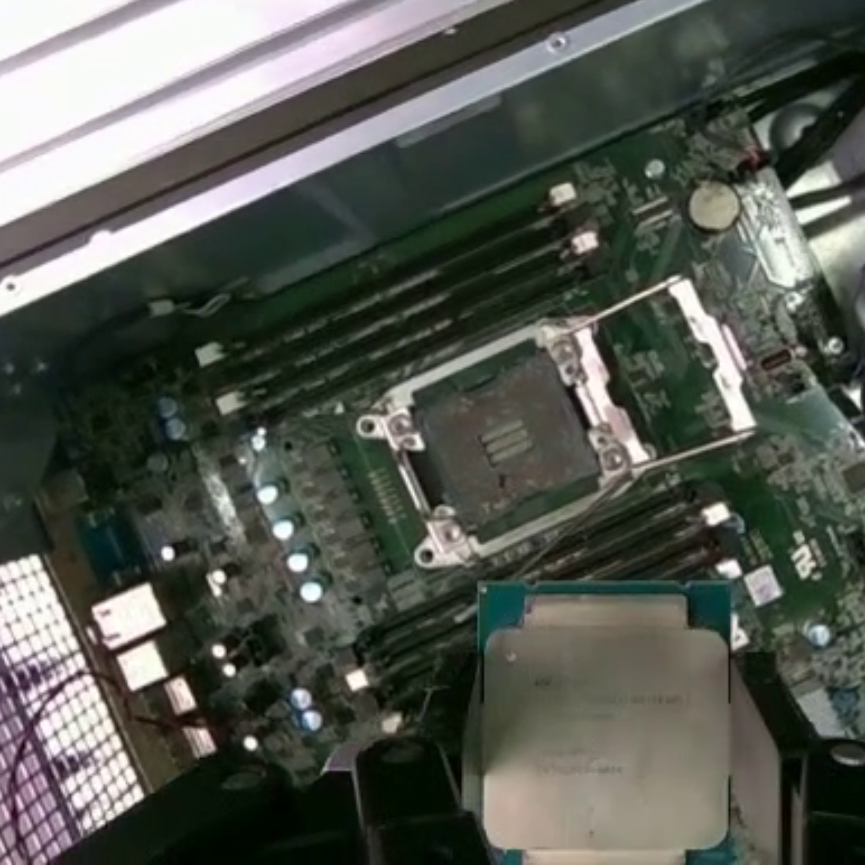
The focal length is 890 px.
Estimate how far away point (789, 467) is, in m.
0.355
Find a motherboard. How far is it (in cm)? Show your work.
Position in the image: (570, 382)
Opposite edges: (170, 713), (857, 433)
Span in pixels = √((857 − 170)² + (713 − 433)²) = 742 px
Real span ≈ 28.5 cm
Depth = focal length × real span ÷ span in pixels = 890 × 28.5 ÷ 742 = 34.2 cm
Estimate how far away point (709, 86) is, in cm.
34.2
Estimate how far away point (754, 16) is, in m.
0.256
